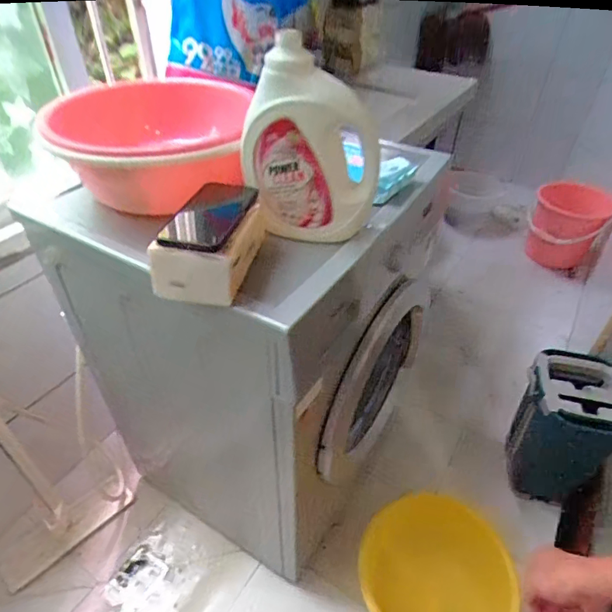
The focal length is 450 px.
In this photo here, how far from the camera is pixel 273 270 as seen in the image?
64.7cm

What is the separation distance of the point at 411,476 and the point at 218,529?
550 mm

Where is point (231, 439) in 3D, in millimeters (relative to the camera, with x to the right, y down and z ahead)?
(-180, 323, 1077)

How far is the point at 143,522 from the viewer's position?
123.8 cm

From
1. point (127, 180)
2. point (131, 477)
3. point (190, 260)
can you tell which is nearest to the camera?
point (190, 260)

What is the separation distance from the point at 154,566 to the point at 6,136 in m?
1.030

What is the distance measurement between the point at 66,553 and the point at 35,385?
44.0 cm

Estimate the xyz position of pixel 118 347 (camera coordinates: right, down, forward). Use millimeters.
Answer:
(-381, 83, 903)

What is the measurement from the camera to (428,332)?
173.3cm

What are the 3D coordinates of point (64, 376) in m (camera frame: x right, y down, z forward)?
(-0.570, 0.167, 1.050)

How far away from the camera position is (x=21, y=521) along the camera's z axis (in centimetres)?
112.4

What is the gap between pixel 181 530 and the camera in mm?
1156

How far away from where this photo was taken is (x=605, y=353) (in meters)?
1.216

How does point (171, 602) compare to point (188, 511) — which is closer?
point (171, 602)

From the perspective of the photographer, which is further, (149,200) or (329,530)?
(329,530)

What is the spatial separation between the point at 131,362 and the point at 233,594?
23.71 inches

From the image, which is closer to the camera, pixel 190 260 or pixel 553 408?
pixel 190 260

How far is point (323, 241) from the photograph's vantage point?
2.098 feet

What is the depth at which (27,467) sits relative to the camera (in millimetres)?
1001

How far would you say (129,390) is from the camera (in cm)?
101.2

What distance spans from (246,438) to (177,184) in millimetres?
655

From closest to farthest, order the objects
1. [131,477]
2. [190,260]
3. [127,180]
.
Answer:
[190,260] < [127,180] < [131,477]

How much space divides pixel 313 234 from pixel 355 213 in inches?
2.59
